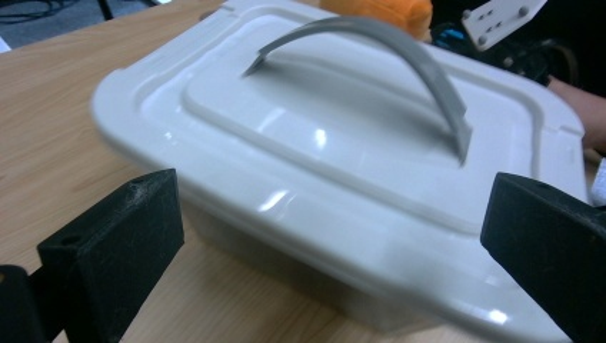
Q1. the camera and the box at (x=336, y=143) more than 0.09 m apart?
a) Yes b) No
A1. a

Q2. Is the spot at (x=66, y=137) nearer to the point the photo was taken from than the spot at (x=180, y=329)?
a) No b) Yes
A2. a

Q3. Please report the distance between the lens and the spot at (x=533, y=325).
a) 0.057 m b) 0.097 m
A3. b

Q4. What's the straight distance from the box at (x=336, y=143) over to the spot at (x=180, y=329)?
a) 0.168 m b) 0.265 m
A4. a

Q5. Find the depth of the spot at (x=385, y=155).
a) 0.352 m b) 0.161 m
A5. b

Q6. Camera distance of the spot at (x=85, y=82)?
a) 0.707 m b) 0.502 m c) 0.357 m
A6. c

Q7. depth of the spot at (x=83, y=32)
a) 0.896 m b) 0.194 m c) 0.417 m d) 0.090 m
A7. c

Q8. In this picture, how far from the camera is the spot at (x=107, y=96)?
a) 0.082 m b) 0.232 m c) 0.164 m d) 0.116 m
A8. c

